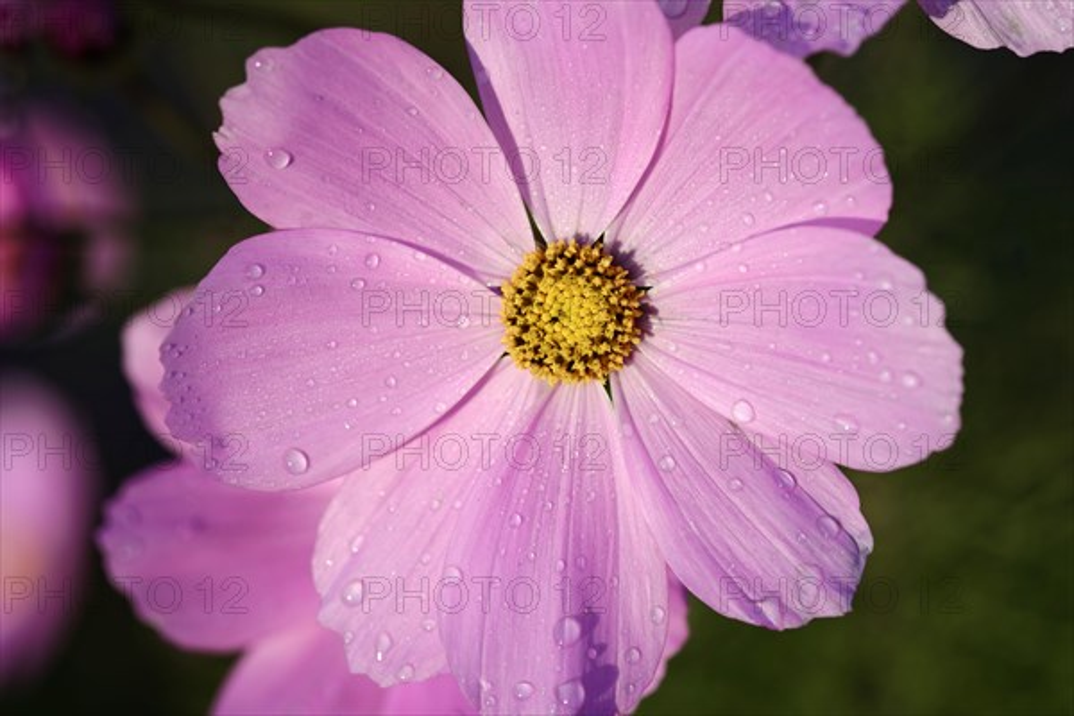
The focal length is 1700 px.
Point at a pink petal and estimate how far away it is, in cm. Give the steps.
Position in the image: (321, 355)
Edge pixels: (170, 398), (496, 301)
Apparent size = √((496 - 170)² + (398 - 301)²) = 340 px
Physical size ≈ 3.3 cm
Distance from the camera = focal length × physical size / apparent size = 1700 × 3.3 / 340 = 16.5 cm
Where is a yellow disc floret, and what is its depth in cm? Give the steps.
Position in the image: (571, 314)
Edge pixels: (548, 246), (596, 380)
Apparent size = √((596 - 548)² + (380 - 246)²) = 142 px
Physical size ≈ 1.4 cm
Distance from the camera = focal length × physical size / apparent size = 1700 × 1.4 / 142 = 16.8 cm
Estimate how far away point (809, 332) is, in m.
0.159
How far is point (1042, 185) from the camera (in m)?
0.234
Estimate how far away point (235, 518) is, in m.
0.186
